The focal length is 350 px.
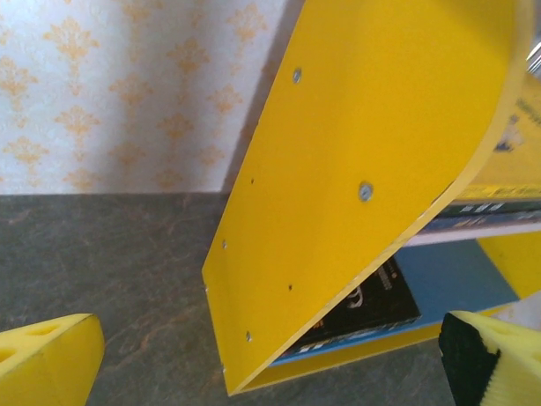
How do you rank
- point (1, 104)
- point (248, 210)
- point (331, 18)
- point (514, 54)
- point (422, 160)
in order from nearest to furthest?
point (514, 54) < point (422, 160) < point (331, 18) < point (248, 210) < point (1, 104)

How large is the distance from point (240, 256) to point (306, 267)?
0.15 meters

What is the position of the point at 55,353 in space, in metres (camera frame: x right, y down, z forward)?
(-0.048, 0.034, 0.076)

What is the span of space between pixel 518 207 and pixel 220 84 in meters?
0.42

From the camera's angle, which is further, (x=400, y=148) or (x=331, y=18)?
(x=331, y=18)

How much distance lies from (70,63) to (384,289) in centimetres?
50.0

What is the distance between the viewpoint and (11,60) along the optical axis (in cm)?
41.0

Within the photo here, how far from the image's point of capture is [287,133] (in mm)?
308

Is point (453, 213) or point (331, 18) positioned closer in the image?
point (453, 213)

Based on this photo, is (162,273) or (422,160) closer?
(422,160)

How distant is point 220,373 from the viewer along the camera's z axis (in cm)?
49.9

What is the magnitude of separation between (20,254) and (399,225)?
54.9 cm

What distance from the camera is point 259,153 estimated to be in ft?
1.19

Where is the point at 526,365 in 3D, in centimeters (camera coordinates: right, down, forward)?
(4.7, 3.0, 6.4)

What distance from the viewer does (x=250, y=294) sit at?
400 millimetres

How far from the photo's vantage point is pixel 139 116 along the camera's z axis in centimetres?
52.7

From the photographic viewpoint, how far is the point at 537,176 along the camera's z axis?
21.7cm

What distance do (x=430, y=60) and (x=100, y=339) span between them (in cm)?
18.6

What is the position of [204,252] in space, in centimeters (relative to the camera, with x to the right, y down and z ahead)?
(-11.7, 8.8, 61.8)

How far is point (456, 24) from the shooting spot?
0.527 ft

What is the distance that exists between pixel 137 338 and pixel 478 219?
1.509ft

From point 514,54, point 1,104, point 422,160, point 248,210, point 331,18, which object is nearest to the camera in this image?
point 514,54

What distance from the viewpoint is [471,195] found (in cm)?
19.3
